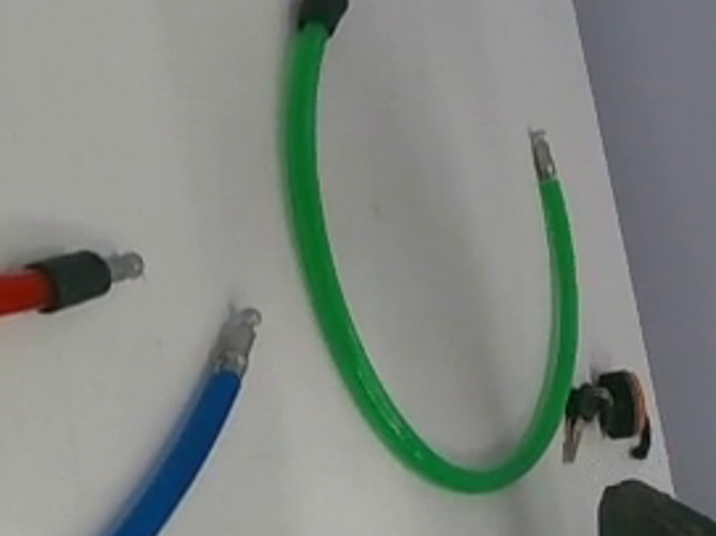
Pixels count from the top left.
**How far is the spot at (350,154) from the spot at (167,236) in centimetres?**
14.6

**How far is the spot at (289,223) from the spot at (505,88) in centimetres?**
28.7

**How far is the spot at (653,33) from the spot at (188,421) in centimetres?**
63.2

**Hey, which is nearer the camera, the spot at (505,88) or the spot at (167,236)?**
spot at (167,236)

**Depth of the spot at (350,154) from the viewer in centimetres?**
50.6

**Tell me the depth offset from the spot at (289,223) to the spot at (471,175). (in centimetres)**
16.4

